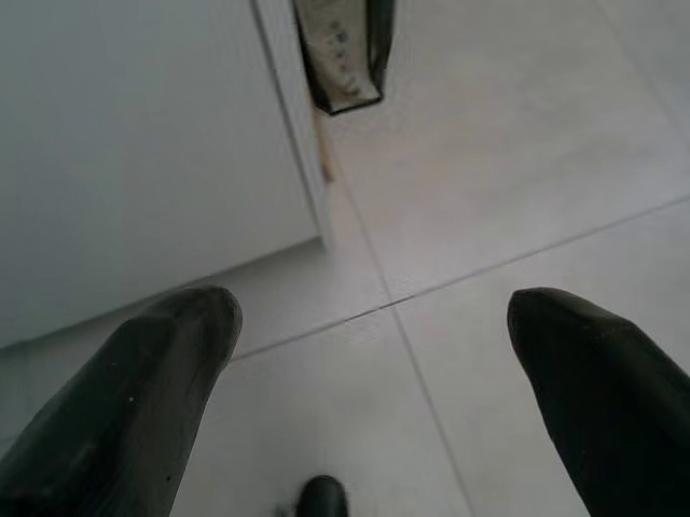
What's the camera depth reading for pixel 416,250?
Maybe 67.7cm.
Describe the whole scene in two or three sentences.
The camera looks down at a pale tiled floor with thin dark grout lines, and two dark gripper fingers reach in from the lower left and right. A plain whitish panel fills the upper left, with a dark-edged object holding something beige beside it at the top. A small dark rounded tip is visible at the bottom edge.
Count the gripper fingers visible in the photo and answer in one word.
Two
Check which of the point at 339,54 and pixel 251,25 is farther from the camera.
That would be the point at 339,54.
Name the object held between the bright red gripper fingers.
The gripper fingers are black or very dark, not bright red, and nothing is held between them.
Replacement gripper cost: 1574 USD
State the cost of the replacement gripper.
1574 USD
